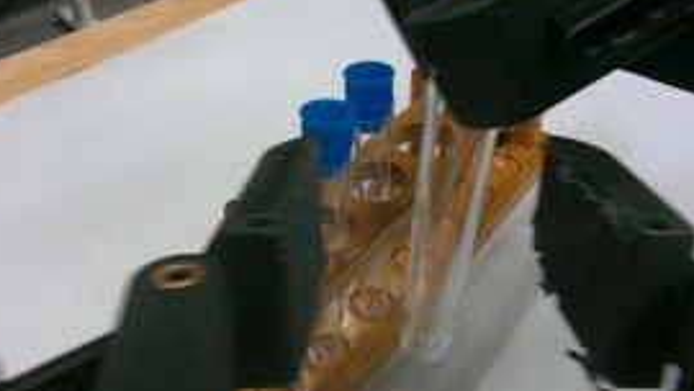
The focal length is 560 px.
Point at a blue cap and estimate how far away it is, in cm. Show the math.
Location: (366, 75)
Edge pixels: (368, 63), (368, 132)
Size in the image = 132 − 63 = 69 px
True size ≈ 2.2 cm
Depth = focal length × true size / size in the image = 560 × 2.2 / 69 = 17.9 cm
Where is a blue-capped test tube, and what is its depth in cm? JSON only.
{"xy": [330, 122], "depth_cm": 15.8}
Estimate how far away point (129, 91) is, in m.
0.387
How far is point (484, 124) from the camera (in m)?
0.094
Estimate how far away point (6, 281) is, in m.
0.262
